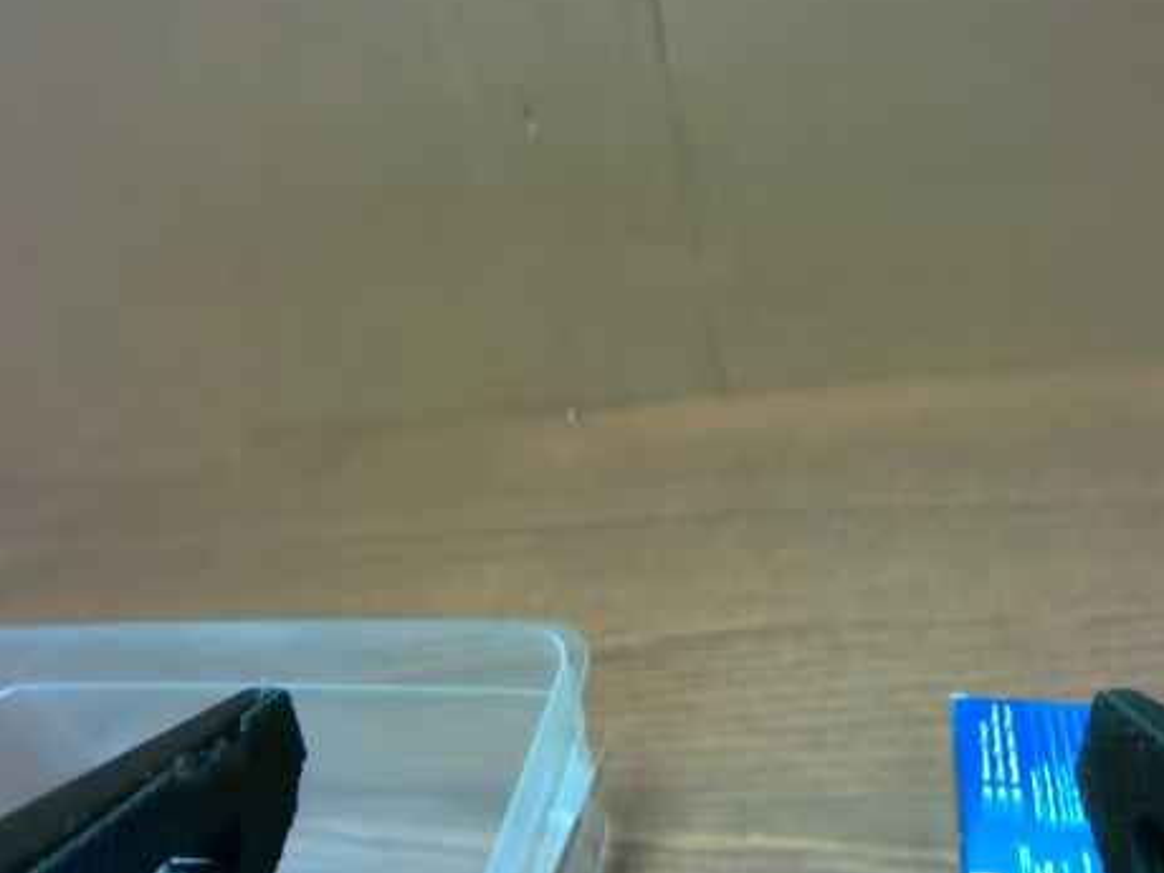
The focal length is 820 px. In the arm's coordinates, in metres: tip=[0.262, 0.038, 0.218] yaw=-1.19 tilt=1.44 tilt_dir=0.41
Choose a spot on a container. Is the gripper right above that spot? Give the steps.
Container: at (446, 795)
Where the gripper would land: below the image
Gap right in the image ~ -0.151 m
Gap up in the image ~ 0.164 m
Image right, in the arm's axes = (cos(yaw), sin(yaw)) = (cos(-1.19), sin(-1.19)) = (0.372, -0.928)
Image up, in the arm's axes = (-sin(yaw), cos(yaw)) = (0.928, 0.372)
Move = gap right * image right + gap up * image up = -0.151 * (0.372, -0.928) + 0.164 * (0.928, 0.372) = (0.096, 0.201) m
New position = tip + move = (0.262, 0.038) + (0.096, 0.201) = (0.358, 0.239) m
Length of the move = sqrt(0.096**2 + 0.201**2) = 0.223 m
Lined up (within 0.02 m)? 0.223 >= 0.02, so no
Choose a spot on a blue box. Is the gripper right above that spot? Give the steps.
Blue box: at (1021, 737)
Where the gripper would land: below the image
Gap right in the image ~ 0.094 m
Gap up in the image ~ 0.140 m
Image right, in the arm's axes = (cos(yaw), sin(yaw)) = (cos(-1.19), sin(-1.19)) = (0.372, -0.928)
Image up, in the arm's axes = (-sin(yaw), cos(yaw)) = (0.928, 0.372)
Move = gap right * image right + gap up * image up = 0.094 * (0.372, -0.928) + 0.140 * (0.928, 0.372) = (0.165, -0.035) m
New position = tip + move = (0.262, 0.038) + (0.165, -0.035) = (0.427, 0.003) m
Length of the move = sqrt(0.165**2 + (-0.035)**2) = 0.169 m
Lined up (within 0.02 m)? 0.169 >= 0.02, so no
